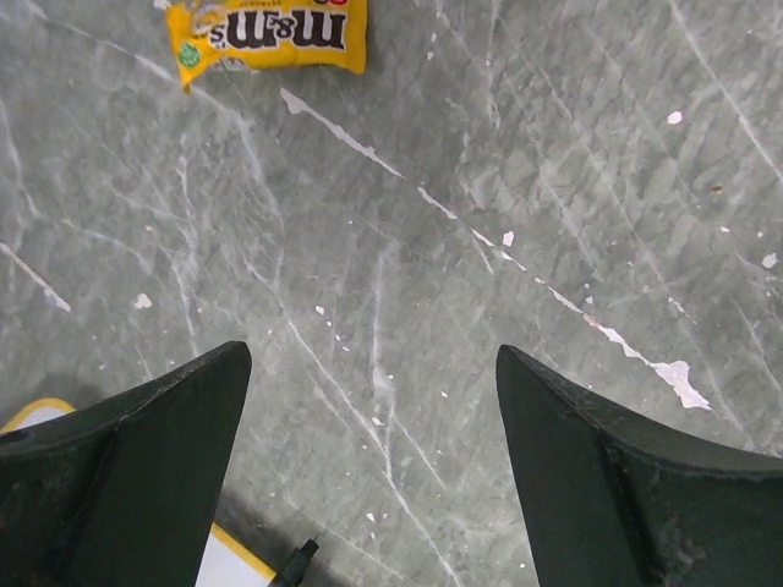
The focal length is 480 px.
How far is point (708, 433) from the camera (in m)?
0.275
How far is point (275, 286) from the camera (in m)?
0.323
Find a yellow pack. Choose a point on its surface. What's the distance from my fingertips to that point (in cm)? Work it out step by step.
Where the fingertips would meet: at (394, 357), depth ≈ 14.9 cm
Yellow pack: at (235, 33), depth ≈ 28.2 cm
Ahead = object depth - fingertip depth = 28.2 - 14.9 = 13.3 cm
Right of the fingertips ≈ -9.3 cm
Down from the fingertips ≈ -17.5 cm
Distance = √(ahead² + right² + down²) = √(13.3² + (-9.3)² + (-17.5)²) = 23.9 cm
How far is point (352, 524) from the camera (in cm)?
32.6
